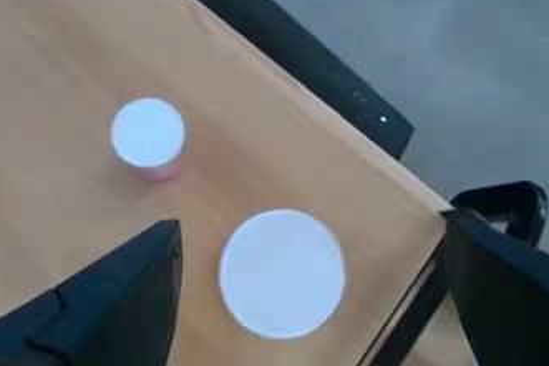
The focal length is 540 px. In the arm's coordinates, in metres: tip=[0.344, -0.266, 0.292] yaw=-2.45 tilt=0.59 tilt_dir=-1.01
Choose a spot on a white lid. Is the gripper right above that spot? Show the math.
White lid: pixel (281, 262)
Where the gripper would land: (280, 252)
Error right in the image: about 0.000 m
Error up in the image: about -0.004 m
Image right, in the arm's axes = (cos(yaw), sin(yaw)) = (cos(-2.45), sin(-2.45)) = (-0.770, -0.638)
Image up, in the arm's axes = (-sin(yaw), cos(yaw)) = (0.638, -0.770)
Move = error right * image right + error up * image up = 0.000 * (-0.770, -0.638) + (-0.004) * (0.638, -0.770) = (-0.003, 0.003) m
Goal = tip + move = (0.344, -0.266) + (-0.003, 0.003) = (0.341, -0.263) m
Length of the move = sqrt((-0.003)^2 + 0.003^2) = 0.004 m
Lined up (within 0.02 m)? 0.004 < 0.02, so yes
